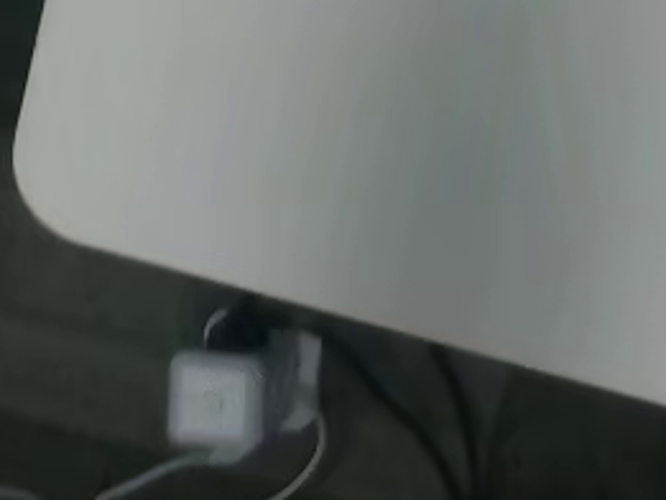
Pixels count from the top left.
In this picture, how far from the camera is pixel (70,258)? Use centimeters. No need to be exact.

148 centimeters

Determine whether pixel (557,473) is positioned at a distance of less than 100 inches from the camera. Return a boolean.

true

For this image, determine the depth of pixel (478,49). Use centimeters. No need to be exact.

49 centimeters

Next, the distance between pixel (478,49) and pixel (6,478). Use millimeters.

1142 millimeters

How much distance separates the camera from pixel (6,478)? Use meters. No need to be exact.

1.54 meters

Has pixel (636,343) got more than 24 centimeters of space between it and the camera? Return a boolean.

true

